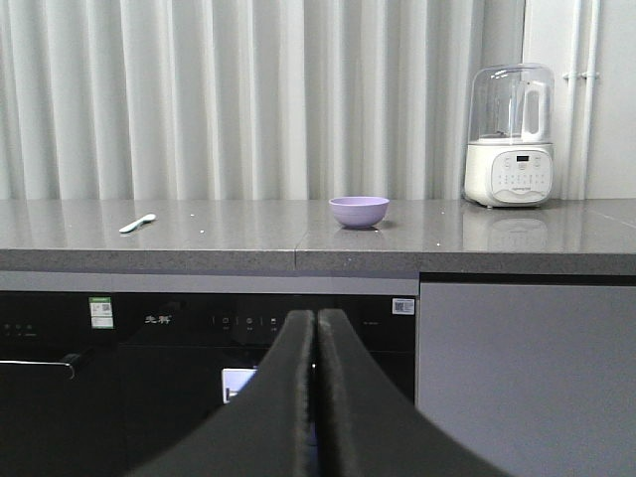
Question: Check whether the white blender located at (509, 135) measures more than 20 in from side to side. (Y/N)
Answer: N

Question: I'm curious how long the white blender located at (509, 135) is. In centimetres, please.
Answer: around 35.8 cm

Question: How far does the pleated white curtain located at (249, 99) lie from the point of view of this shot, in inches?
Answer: around 58.6 in

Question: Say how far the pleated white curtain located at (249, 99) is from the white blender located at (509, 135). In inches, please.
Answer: around 29.4 in

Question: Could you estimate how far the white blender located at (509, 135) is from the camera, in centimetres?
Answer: around 129.0 cm

